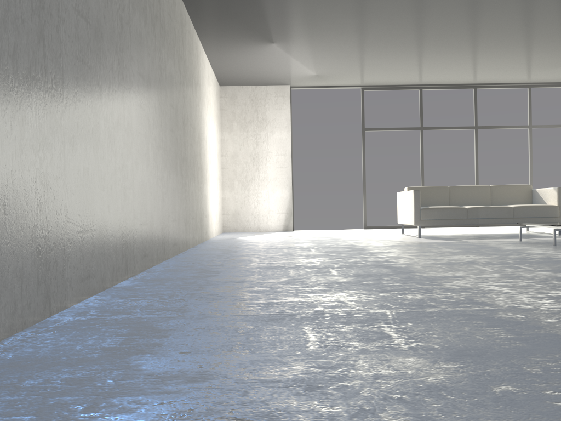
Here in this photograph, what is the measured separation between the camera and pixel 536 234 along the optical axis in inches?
245

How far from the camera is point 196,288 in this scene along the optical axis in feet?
8.18

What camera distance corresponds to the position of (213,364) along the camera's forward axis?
1.26 meters

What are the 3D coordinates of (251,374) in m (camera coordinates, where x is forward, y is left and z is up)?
(1.18, 0.07, -0.40)

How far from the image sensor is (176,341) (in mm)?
1482

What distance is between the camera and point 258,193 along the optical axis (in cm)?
831

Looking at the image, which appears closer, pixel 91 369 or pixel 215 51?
pixel 91 369

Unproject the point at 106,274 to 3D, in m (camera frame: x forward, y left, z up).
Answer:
(2.51, 0.90, -0.33)

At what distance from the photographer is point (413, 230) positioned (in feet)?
25.5

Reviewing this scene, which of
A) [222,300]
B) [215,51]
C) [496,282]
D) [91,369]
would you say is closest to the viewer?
[91,369]

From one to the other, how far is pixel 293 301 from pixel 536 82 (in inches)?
322

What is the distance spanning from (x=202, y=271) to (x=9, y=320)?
164 centimetres

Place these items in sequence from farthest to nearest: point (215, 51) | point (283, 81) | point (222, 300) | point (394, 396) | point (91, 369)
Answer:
point (283, 81) > point (215, 51) > point (222, 300) > point (91, 369) > point (394, 396)

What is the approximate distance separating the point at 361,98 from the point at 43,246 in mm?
7360

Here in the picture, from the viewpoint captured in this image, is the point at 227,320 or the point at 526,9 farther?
the point at 526,9

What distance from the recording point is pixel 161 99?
152 inches

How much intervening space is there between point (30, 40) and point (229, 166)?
21.5ft

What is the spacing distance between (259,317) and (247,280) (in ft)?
3.00

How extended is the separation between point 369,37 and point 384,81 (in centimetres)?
230

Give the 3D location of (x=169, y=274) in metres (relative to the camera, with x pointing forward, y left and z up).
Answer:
(3.02, 0.69, -0.40)

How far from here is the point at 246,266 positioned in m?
3.37

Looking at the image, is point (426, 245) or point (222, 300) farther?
point (426, 245)

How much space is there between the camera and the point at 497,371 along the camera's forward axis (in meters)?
1.16
